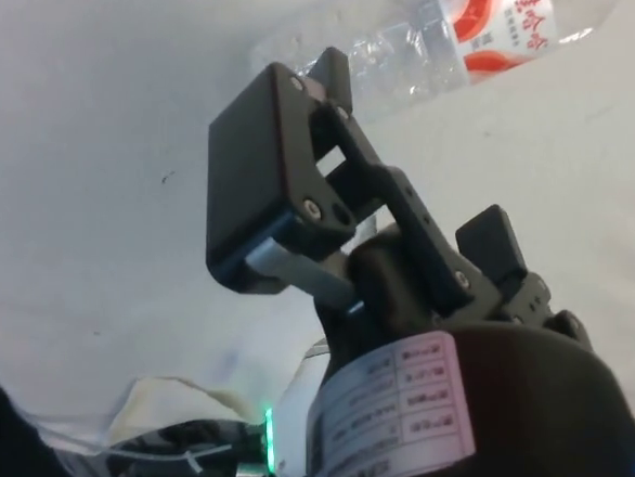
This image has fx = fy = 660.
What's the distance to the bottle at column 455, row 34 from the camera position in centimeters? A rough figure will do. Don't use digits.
thirty-two centimetres

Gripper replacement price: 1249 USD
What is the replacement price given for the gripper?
1249 USD

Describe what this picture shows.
A black robotic gripper with a printed label is seen over a pale surface, with a clear plastic bottle lying nearby and a glowing green light in the background.

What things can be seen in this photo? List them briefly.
Black robotic gripper, clear plastic bottle, white surface, green light

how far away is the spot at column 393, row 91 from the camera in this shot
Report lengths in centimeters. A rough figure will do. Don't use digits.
thirty-five centimetres

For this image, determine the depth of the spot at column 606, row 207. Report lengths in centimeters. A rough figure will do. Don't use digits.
fifty-two centimetres

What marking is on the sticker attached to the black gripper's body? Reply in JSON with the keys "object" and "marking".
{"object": "sticker on gripper", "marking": "printed table with lines and rows of small text"}

